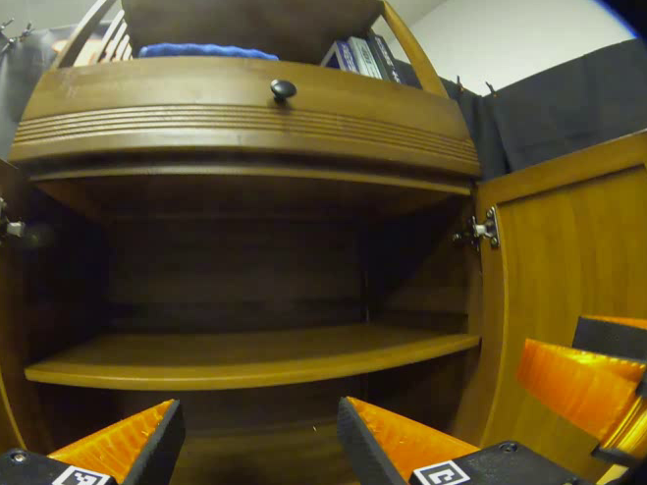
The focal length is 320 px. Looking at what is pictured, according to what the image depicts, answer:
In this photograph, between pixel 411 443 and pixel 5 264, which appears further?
pixel 5 264

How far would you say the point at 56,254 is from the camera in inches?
10.71

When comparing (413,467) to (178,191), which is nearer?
(413,467)

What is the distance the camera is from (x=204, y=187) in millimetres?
303

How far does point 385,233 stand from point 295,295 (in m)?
0.220

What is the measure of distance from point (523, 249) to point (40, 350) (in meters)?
0.539

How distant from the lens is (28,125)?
7.13 inches

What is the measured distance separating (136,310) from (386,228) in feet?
1.630

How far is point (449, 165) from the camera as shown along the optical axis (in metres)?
0.350

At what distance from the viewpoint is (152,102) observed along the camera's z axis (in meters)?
0.236

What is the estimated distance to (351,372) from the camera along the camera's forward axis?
28.0cm

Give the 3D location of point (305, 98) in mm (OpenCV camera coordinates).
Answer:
(-11, -170, 297)

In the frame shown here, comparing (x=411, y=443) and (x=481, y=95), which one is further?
(x=481, y=95)

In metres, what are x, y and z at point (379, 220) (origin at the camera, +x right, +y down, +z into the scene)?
(0.108, -0.048, 0.590)

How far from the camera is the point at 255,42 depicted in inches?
23.50

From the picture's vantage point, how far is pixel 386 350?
0.342 m

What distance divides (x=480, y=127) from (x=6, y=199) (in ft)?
4.385

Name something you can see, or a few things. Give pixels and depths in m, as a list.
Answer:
- blue cloth [206,51]: 0.295 m
- dark round knob [284,88]: 0.269 m
- bare shelf [247,358]: 0.307 m
